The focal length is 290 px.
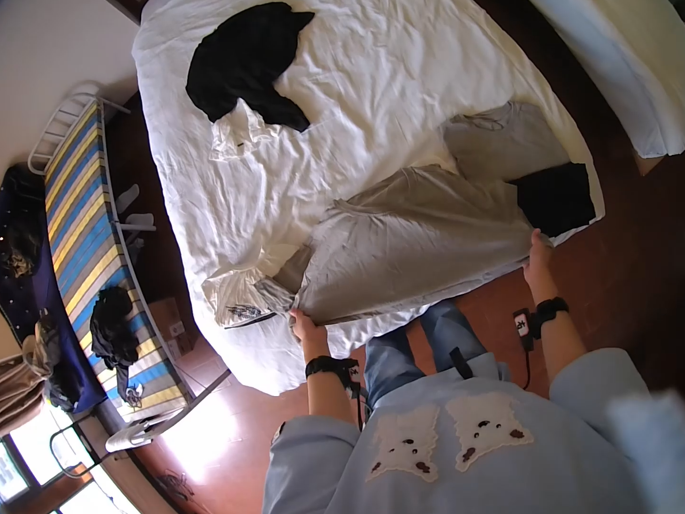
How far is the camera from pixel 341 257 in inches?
23.06

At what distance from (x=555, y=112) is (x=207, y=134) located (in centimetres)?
101.1

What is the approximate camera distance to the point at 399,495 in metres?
0.179

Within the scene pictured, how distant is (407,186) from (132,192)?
1.654 m

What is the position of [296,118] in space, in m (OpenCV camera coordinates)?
(-0.128, -0.364, 0.704)

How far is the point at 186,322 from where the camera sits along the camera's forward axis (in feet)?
4.702

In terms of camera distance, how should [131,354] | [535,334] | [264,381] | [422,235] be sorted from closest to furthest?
[535,334]
[422,235]
[264,381]
[131,354]

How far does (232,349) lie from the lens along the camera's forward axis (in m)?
0.739

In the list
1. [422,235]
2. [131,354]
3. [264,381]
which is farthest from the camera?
[131,354]

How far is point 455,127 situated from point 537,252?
369 millimetres

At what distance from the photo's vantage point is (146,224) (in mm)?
1369

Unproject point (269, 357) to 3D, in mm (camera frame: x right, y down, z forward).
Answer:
(-191, 258, 706)

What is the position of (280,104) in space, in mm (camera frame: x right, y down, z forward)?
(-176, -415, 709)

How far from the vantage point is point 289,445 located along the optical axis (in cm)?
29.8

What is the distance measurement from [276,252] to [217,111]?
0.468 m

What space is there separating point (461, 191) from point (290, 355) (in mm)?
559

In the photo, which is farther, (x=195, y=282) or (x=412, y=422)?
(x=195, y=282)

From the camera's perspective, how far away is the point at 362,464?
24.7 cm

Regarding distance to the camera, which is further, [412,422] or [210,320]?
[210,320]

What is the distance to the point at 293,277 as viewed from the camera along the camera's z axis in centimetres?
65.3

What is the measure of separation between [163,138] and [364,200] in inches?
28.39

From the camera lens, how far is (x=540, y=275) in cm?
39.7

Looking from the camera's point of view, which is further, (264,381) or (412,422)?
(264,381)
